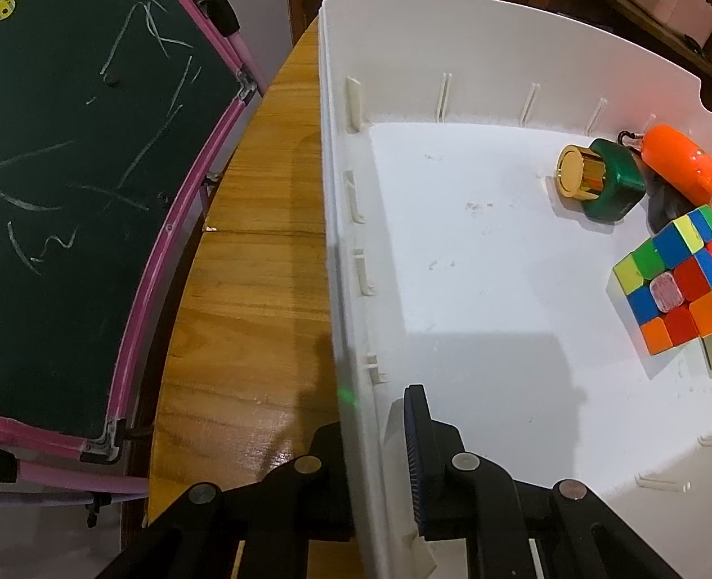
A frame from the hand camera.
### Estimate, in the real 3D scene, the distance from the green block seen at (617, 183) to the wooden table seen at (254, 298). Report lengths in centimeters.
approx. 19.1 centimeters

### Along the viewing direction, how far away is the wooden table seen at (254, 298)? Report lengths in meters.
approx. 0.154 meters

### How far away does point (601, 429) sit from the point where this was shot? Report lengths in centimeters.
approx. 11.9 centimeters

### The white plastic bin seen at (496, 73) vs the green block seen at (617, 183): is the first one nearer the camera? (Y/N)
N

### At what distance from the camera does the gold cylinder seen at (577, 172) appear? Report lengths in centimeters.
approx. 14.8 centimeters

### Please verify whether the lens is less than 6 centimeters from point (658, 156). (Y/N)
N

